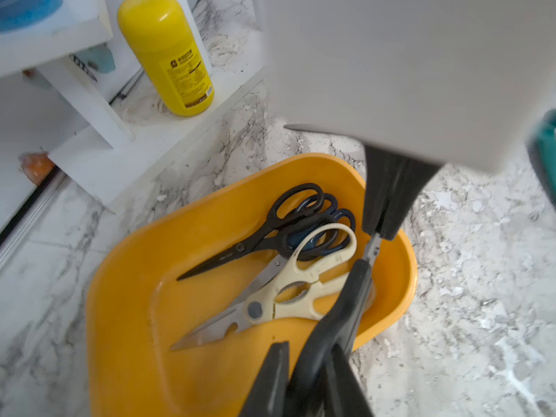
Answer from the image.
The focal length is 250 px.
Seen from the camera, the surface at (x=30, y=15) lies at a depth of 0.230 metres.
The depth of the surface at (x=222, y=155) is 0.352 metres.
With the surface at (x=423, y=354) set to zero depth, the surface at (x=203, y=85) sits at 0.155 metres.
